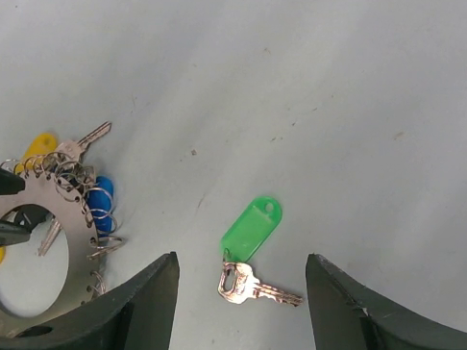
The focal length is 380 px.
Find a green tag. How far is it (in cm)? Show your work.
Pixel: (262, 214)
Edges: (226, 260), (275, 200)
Span in pixels = √((275 − 226)² + (260 − 200)²) = 77 px
Real span ≈ 4.8 cm
Distance = focal length × real span ÷ span in pixels = 380 × 4.8 ÷ 77 = 23.7 cm
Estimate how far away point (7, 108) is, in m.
0.33
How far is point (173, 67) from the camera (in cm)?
28.0
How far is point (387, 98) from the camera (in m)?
0.23
